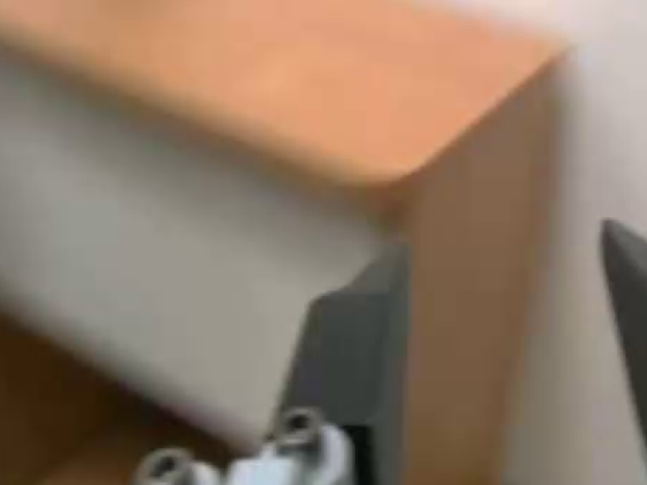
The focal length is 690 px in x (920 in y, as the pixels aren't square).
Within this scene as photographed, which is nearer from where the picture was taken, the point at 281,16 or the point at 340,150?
the point at 340,150

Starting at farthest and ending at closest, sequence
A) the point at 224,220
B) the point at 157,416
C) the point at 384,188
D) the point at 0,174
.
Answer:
the point at 157,416
the point at 0,174
the point at 224,220
the point at 384,188

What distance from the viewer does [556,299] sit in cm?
67.1

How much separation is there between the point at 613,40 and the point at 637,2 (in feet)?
0.106

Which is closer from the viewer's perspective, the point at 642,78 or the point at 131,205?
the point at 131,205

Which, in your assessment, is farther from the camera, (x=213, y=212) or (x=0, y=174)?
(x=0, y=174)

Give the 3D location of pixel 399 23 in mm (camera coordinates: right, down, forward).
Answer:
(65, -138, 575)

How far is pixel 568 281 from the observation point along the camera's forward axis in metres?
0.658

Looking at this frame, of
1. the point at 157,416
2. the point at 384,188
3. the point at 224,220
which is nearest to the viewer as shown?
the point at 384,188

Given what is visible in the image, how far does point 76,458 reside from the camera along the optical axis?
2.439ft

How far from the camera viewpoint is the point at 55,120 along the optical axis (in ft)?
1.522

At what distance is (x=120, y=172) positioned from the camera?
0.445 metres

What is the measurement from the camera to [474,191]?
0.435 m

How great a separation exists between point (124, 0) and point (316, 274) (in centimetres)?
25.5

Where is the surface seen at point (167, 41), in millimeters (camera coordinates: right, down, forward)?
(-98, -97, 467)

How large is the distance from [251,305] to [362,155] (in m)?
0.109

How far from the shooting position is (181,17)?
1.687 feet

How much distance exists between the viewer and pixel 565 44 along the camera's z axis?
0.598 meters

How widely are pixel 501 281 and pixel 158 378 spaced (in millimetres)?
267

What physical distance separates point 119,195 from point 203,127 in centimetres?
9.8

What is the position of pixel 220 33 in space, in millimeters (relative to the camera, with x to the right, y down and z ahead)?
(-68, -108, 492)

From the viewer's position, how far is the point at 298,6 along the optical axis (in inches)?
23.03

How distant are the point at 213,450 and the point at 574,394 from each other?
0.379 m
